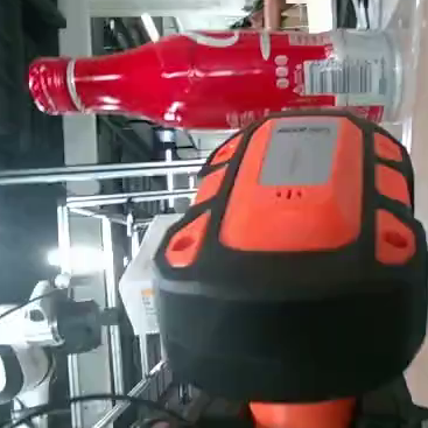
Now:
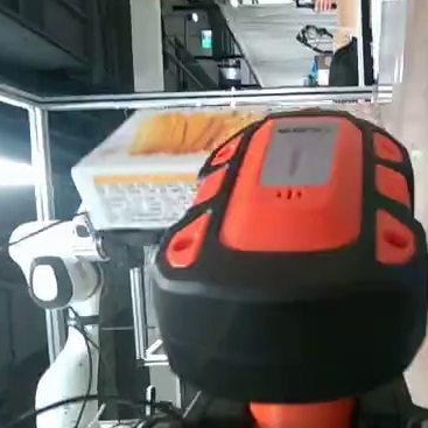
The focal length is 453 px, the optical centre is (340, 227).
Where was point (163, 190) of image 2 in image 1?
hidden
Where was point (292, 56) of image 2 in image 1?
hidden
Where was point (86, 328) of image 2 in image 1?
[34, 419]
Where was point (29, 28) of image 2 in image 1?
out of view
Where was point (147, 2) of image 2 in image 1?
hidden
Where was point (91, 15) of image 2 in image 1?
[19, 82]
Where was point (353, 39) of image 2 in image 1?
hidden
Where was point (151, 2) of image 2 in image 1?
hidden
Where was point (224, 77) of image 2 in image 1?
[161, 141]
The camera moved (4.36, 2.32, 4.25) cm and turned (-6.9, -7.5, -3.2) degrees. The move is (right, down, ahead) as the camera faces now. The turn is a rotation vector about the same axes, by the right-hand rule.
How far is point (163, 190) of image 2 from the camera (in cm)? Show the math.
Same point in image 1: hidden, so can't triangulate
Estimated depth: about 22.5 cm
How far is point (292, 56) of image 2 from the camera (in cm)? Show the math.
Same point in image 1: hidden, so can't triangulate
Estimated depth: about 685.7 cm
